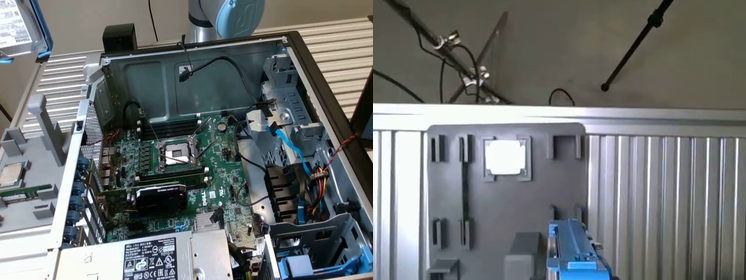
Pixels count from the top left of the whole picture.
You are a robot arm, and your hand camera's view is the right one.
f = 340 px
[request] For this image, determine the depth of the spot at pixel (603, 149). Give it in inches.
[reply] 18.1 in
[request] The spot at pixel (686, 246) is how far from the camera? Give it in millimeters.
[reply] 455 mm
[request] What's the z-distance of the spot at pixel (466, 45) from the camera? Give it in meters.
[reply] 1.312 m
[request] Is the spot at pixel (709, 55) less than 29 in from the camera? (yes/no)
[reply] no
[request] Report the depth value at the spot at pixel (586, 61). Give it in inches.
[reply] 52.2 in
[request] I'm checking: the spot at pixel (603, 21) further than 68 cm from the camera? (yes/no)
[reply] yes
